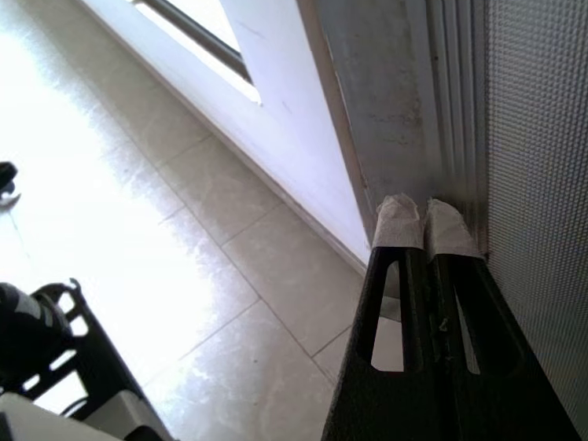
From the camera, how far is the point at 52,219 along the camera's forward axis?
7.681ft

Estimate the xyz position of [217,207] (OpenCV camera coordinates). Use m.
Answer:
(-0.287, -0.048, 2.051)

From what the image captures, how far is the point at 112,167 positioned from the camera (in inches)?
95.77

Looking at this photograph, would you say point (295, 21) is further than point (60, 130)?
No

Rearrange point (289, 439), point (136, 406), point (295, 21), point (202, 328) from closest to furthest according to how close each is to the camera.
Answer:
point (136, 406) < point (295, 21) < point (289, 439) < point (202, 328)

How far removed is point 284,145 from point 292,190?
12.66 inches

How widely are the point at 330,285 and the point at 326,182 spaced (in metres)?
0.412

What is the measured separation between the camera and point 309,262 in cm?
174.2

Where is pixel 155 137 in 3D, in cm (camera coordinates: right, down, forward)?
(-62.1, -38.1, 248.1)

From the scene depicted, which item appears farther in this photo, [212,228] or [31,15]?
[31,15]

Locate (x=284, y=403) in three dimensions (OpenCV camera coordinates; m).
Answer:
(-0.025, 0.521, 1.461)

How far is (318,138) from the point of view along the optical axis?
1.219 metres

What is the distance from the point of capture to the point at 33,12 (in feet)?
12.529

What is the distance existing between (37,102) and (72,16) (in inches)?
36.53

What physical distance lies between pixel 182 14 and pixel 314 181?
865 millimetres

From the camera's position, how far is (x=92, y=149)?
2.568m

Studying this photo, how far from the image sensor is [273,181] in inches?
76.07

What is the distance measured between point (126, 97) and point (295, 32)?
1997mm

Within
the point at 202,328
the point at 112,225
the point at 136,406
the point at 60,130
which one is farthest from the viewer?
the point at 60,130

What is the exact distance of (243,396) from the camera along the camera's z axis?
152.2cm

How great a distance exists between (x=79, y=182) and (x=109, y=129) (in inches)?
13.32

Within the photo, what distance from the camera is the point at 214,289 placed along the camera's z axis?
1807mm

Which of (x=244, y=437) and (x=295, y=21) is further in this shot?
(x=244, y=437)
